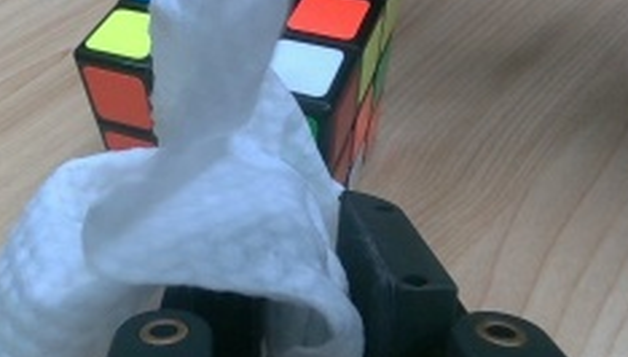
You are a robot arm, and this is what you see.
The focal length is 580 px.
1. What's the distance from my viewpoint to the white wipe @ 213,186? Use a full sentence.
The white wipe @ 213,186 lies at roughly 0.085 meters from the camera.
2. which of the surface at 422,167 and the surface at 301,293 does the camera see from farther away
Use a full sentence.
Of the surface at 422,167 and the surface at 301,293, the more remote from the camera is the surface at 422,167.
3. Between the surface at 119,216 and the surface at 371,162, what's closest to the camera? Use a full sentence.
Between the surface at 119,216 and the surface at 371,162, the one that comes first in depth is the surface at 119,216.
4. Tell me the distance from the viewpoint to the surface at 135,165. Use a full sentence.
The distance between the camera and the surface at 135,165 comes out to 0.086 meters.
5. What distance separates the surface at 57,312 from the camera? Use a full sentence.
The distance between the lens and the surface at 57,312 is 0.082 meters.
